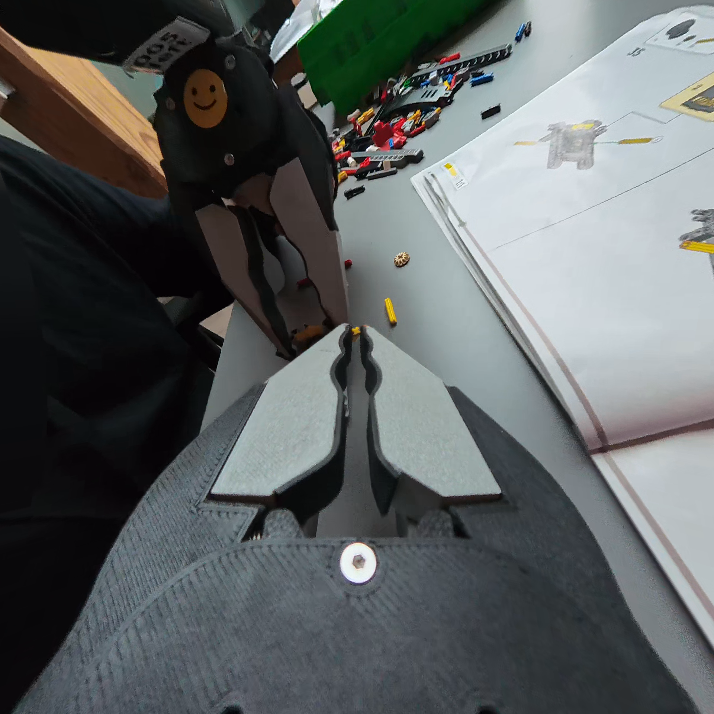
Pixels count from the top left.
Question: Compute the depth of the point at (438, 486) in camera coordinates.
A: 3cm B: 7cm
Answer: B

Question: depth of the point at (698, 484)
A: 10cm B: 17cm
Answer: A

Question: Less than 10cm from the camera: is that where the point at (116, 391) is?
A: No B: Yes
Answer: A

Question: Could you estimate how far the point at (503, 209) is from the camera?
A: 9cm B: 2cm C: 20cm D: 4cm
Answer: C

